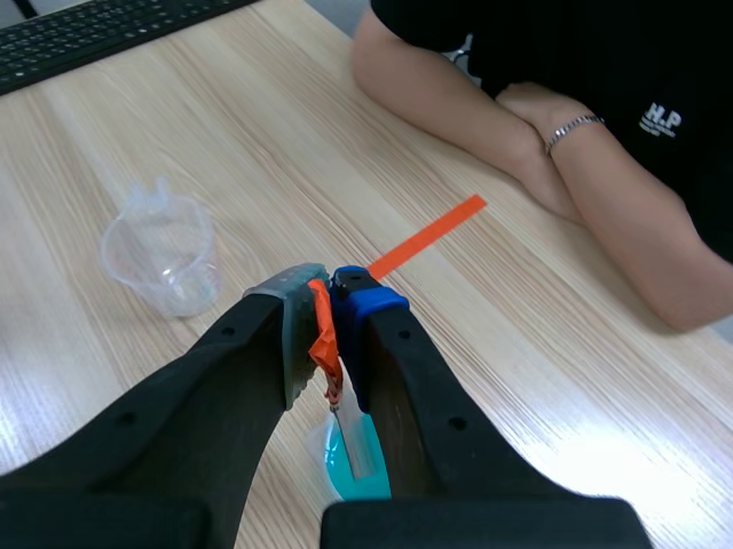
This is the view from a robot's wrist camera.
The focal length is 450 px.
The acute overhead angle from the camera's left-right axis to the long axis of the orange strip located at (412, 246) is 37°.
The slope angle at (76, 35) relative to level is 1°.
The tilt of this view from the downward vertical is 28°.
